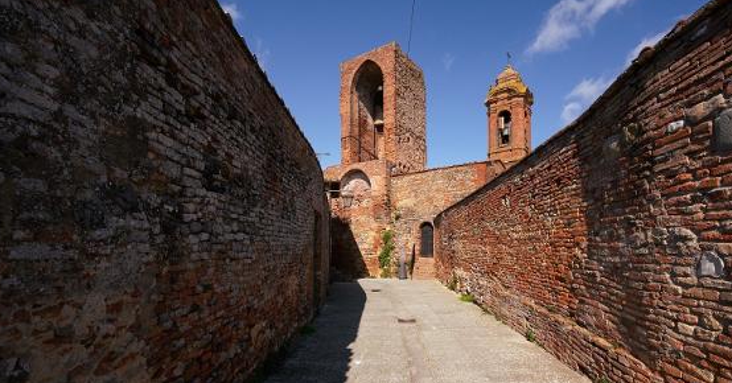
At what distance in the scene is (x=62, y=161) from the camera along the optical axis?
228cm

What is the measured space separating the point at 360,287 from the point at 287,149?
10381 millimetres

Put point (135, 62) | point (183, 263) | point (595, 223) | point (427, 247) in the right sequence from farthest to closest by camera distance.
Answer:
point (427, 247) → point (595, 223) → point (183, 263) → point (135, 62)

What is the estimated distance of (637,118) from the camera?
4033 millimetres

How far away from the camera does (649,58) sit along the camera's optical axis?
3.86 m

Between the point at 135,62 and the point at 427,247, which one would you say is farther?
the point at 427,247

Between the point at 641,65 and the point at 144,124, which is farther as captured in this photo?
the point at 641,65

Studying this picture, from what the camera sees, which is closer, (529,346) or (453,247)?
(529,346)

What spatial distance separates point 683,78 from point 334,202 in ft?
64.4

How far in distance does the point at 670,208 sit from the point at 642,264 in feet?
2.23

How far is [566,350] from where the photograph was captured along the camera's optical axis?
5539mm

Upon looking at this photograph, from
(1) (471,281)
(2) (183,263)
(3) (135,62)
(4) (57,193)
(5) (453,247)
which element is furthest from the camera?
(5) (453,247)

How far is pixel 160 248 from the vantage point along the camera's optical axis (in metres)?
3.18

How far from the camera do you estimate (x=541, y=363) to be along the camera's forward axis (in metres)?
5.67

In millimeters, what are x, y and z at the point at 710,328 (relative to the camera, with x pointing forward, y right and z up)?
(3083, 2638, -1048)

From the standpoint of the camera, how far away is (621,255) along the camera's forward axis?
4.28 m

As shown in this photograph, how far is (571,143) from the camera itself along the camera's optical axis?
5627 millimetres

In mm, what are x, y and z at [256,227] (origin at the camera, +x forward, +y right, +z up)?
(5350, -1407, -471)

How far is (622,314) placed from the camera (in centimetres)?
424

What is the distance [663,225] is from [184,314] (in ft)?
14.0

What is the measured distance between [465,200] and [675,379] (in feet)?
30.4

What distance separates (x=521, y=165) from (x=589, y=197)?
8.55 ft

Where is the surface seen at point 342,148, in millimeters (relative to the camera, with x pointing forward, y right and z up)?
(24204, -1347, 2516)
